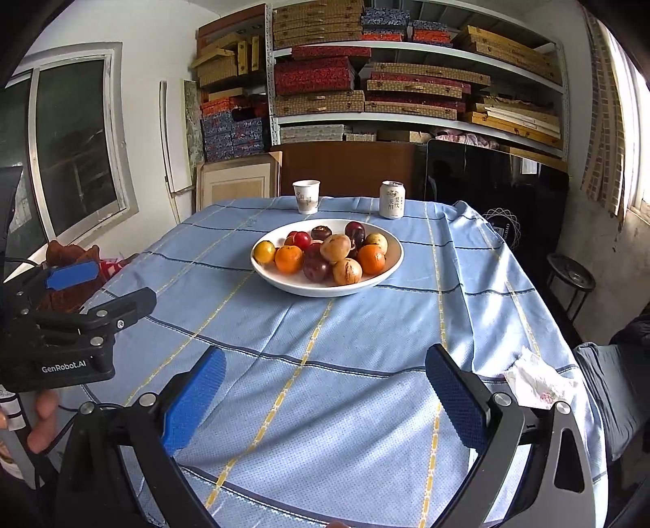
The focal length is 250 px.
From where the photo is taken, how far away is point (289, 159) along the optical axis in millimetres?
1403

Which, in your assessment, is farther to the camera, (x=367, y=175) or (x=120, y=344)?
(x=367, y=175)

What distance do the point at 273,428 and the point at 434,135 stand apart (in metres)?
1.584

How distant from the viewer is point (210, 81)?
1.215 m

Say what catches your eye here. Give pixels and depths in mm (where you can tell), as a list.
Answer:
- tissue [536,382]
- cup [306,197]: 638 mm
- cloth [365,365]: 260 mm
- bowl [309,288]: 319 mm
- plum [315,268]: 364 mm

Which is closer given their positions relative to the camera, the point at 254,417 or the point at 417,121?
the point at 254,417

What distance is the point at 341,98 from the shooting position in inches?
45.13

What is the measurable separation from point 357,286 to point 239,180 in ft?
4.699

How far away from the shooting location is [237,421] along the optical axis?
198 mm

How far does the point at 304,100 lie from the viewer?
1186mm

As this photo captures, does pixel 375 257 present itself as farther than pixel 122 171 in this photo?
No

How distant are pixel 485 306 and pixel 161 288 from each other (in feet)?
1.810

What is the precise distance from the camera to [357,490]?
14.1cm

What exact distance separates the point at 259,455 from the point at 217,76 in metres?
1.978

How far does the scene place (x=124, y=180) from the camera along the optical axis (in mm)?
1048

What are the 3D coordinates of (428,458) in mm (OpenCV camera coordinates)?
(88, 157, 160)

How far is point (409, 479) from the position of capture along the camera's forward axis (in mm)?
146

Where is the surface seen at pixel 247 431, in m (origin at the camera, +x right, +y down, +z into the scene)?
(-0.072, 0.141, 0.190)
